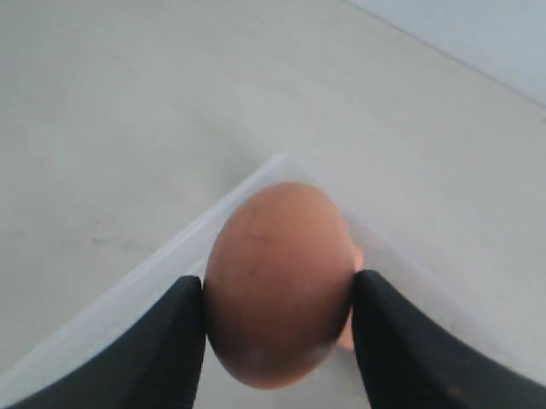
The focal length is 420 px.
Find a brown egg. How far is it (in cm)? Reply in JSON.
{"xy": [279, 276], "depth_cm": 9.8}
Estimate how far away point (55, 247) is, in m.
0.36
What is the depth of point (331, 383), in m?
0.30
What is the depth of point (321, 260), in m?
0.10
